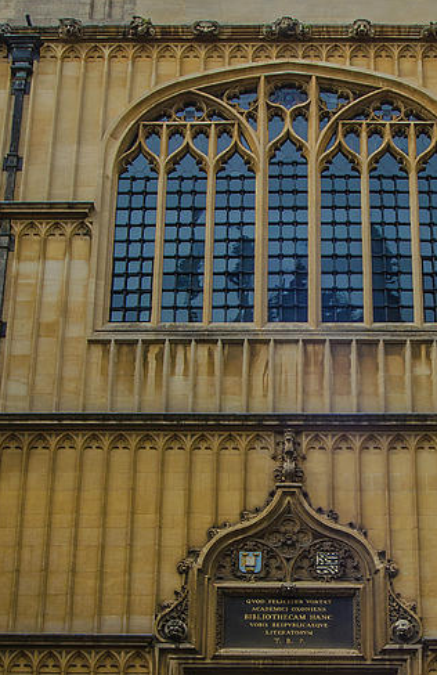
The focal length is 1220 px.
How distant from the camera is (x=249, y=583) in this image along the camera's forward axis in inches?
593

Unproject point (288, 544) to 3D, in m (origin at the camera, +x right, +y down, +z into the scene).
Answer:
(0.87, 2.59, 15.23)

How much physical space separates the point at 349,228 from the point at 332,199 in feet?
1.74

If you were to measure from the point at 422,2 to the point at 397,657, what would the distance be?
9.86 meters

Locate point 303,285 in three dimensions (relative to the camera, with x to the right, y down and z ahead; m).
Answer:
(1.18, -0.72, 17.02)

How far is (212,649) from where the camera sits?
14.7 meters

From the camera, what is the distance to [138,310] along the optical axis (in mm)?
17006

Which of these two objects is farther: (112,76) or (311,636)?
(112,76)

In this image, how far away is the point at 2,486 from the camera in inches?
620

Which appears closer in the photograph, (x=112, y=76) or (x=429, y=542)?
(x=429, y=542)

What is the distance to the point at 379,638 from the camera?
578 inches

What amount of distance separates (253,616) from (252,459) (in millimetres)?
2009

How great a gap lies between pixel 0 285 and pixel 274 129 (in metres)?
4.63

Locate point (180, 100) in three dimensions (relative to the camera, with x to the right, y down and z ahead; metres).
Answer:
(-0.55, -3.49, 18.32)

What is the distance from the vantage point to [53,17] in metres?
18.8

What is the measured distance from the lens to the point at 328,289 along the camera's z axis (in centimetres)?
1698

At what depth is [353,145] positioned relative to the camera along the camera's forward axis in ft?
59.1

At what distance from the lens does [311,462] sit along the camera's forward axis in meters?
15.7

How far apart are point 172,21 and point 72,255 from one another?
4142 mm

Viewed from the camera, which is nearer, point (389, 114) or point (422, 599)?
point (422, 599)

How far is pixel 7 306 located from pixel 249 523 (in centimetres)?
451
